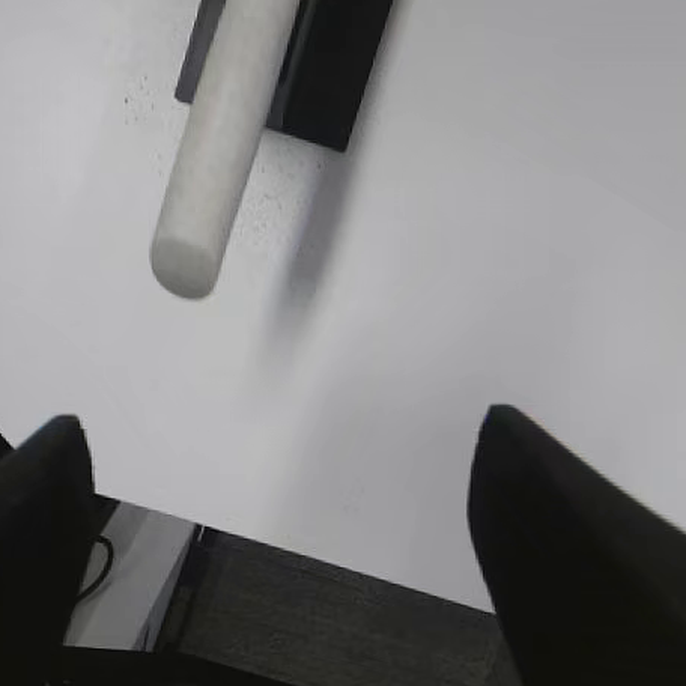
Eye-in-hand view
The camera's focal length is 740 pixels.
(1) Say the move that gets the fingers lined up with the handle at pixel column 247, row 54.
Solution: 0.8cm left; 5.6cm up
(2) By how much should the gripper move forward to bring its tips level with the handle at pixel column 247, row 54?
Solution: 9.5cm
